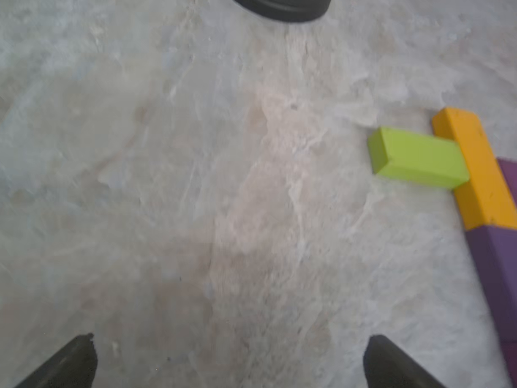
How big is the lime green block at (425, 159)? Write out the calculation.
Actual size ≈ 6.7 cm
Edge pixels: (368, 148), (466, 167)
Size in the image = sqrt((466 - 368)^2 + (167 - 148)^2) = 100 px
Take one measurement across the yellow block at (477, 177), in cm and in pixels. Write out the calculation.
Actual size ≈ 8.7 cm
Edge pixels: (454, 108), (493, 225)
Size in the image = sqrt((493 - 454)^2 + (225 - 108)^2) = 123 px
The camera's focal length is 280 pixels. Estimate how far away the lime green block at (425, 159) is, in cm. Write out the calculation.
Distance from the camera = focal length * actual size / size in the image = 280 * 6.7 / 100 = 18.8 cm
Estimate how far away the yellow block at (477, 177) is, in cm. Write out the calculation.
Distance from the camera = focal length * actual size / size in the image = 280 * 8.7 / 123 = 19.8 cm
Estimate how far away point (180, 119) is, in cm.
18.2
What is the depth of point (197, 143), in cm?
17.6
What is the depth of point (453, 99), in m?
0.251
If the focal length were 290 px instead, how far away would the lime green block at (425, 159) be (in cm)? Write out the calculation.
Distance from the camera = focal length * actual size / size in the image = 290 * 6.7 / 100 = 19.4 cm
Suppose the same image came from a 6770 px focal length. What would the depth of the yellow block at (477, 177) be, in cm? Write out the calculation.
Distance from the camera = focal length * actual size / size in the image = 6770 * 8.7 / 123 = 478.9 cm
